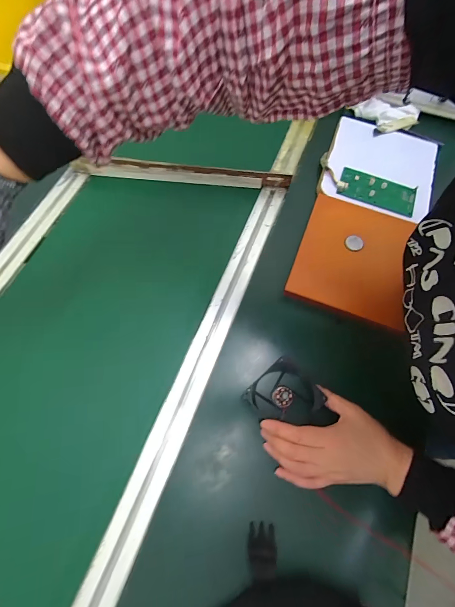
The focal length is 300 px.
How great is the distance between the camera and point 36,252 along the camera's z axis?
0.47 meters

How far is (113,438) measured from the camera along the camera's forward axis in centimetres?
47.2

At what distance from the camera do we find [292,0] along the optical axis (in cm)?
17.0

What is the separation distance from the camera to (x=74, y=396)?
484mm

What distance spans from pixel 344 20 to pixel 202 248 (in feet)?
1.28

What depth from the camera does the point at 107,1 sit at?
0.19m

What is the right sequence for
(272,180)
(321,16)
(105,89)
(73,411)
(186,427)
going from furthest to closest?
(272,180)
(73,411)
(186,427)
(105,89)
(321,16)

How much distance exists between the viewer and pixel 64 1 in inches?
7.25

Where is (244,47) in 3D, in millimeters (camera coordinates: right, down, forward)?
(12, -178, 206)

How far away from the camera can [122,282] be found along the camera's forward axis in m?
0.53

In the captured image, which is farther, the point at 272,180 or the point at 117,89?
the point at 272,180

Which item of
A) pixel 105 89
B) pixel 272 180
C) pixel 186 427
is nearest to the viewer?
pixel 105 89

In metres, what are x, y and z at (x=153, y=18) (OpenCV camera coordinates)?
(-0.047, -0.180, 0.187)

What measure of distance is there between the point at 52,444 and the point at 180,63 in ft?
1.63

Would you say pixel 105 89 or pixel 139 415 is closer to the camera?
pixel 105 89

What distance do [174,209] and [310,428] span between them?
1.332ft

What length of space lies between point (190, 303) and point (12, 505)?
37.9 cm

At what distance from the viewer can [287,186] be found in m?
0.54

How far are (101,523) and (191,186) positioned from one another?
0.54 metres

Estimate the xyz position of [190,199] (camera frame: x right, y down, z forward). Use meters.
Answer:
(-0.066, -0.188, 0.535)

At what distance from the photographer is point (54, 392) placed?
47.4cm

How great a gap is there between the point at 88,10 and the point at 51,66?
0.04 meters

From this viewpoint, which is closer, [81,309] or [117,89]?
[117,89]
